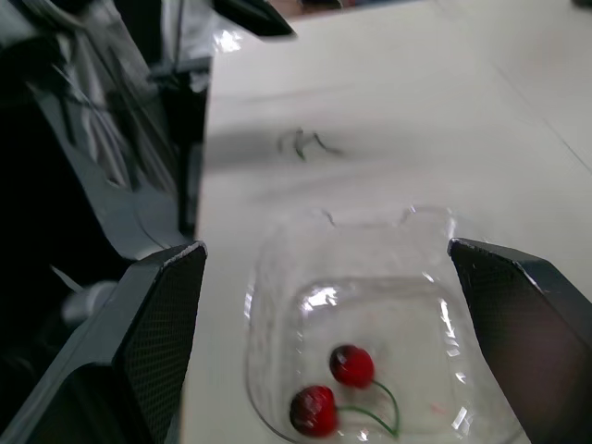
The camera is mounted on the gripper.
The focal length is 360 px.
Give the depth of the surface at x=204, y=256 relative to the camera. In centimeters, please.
approximately 10.4 centimeters
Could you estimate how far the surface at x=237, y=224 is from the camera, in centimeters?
approximately 36.4 centimeters
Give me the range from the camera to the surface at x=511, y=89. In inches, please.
approximately 17.5 inches
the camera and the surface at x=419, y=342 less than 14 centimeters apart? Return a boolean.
false
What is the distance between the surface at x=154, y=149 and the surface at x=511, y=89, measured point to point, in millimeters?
approximately 1009 millimeters
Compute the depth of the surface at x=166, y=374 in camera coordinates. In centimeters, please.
approximately 6.9 centimeters
